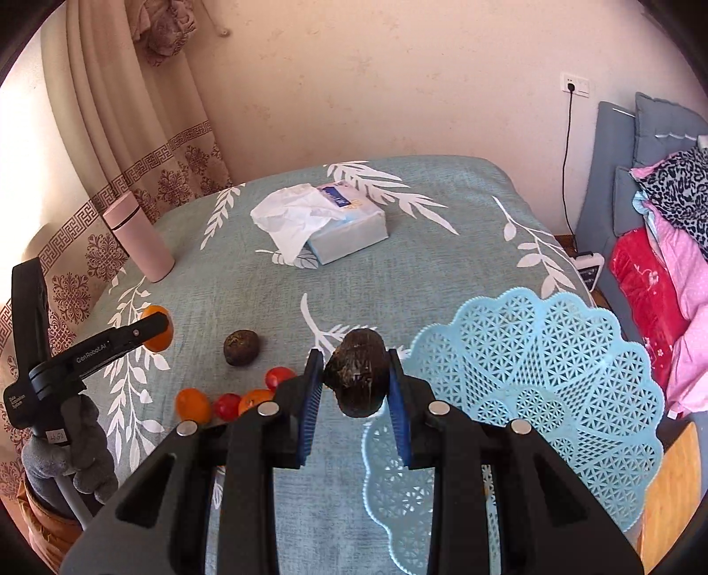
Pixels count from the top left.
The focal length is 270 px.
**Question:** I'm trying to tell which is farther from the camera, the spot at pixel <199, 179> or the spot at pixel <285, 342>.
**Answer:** The spot at pixel <199, 179>

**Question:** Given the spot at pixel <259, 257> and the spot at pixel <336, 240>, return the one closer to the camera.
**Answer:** The spot at pixel <336, 240>

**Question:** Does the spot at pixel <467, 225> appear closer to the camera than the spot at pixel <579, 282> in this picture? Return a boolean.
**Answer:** False

